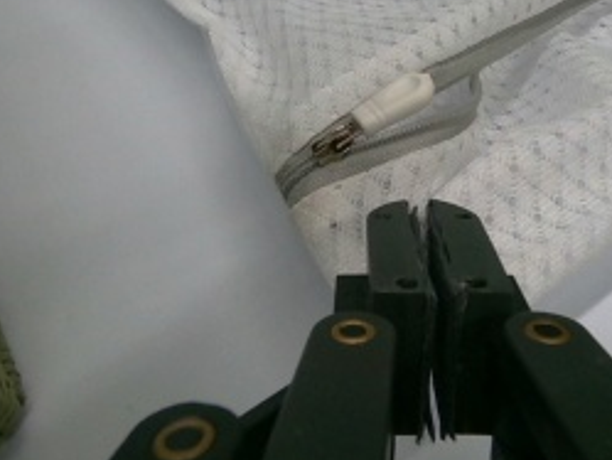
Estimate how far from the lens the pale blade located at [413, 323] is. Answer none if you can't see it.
none
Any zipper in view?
yes
